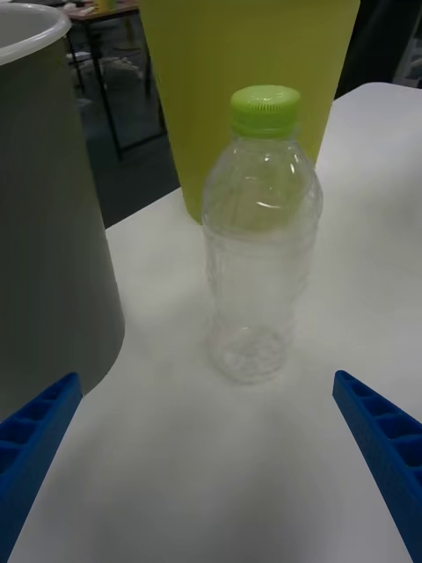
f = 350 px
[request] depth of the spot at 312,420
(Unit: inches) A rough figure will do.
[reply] That's 10 in.
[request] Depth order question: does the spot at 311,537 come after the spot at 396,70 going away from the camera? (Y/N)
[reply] N.
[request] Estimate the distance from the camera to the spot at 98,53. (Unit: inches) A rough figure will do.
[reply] The spot at 98,53 sits about 133 in away.
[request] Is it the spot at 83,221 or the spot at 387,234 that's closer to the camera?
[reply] The spot at 83,221 is closer.
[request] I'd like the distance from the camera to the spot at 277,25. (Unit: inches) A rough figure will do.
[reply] I'd say 10 in.
